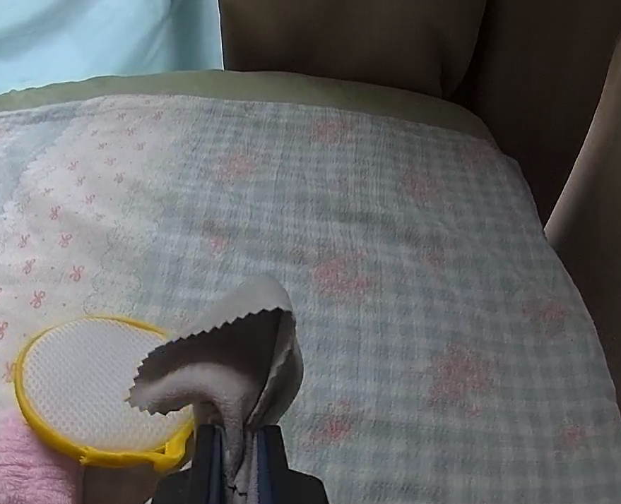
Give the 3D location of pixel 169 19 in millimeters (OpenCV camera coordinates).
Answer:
(-253, -478, 746)

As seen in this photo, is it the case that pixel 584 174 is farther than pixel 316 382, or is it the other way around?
pixel 584 174

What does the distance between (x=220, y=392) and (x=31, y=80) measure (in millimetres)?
1009

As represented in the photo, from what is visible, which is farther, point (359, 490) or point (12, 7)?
point (12, 7)

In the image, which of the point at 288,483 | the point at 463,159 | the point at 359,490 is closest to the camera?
the point at 288,483

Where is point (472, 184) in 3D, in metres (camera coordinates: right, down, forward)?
(0.164, -0.072, 0.416)

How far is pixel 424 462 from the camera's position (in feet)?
0.717

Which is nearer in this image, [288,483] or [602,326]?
[288,483]

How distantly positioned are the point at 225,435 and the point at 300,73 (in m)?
0.619

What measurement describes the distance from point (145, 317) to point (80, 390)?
0.088 metres

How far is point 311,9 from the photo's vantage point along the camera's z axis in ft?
1.792

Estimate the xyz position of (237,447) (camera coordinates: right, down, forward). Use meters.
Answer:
(-0.018, 0.051, 0.104)

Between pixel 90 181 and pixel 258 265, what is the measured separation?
7.99 inches

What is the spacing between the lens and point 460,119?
21.76 inches

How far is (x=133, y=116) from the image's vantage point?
47.1 centimetres

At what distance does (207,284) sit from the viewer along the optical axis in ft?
0.981

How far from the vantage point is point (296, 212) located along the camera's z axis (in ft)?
1.178

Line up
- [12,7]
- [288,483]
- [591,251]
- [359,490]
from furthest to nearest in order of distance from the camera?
[12,7] → [591,251] → [359,490] → [288,483]

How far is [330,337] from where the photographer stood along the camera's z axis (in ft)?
0.902

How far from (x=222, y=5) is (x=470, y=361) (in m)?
0.591

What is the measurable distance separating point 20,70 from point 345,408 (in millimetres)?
999

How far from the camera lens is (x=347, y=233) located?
34.7cm

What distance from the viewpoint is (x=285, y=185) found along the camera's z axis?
0.385 meters
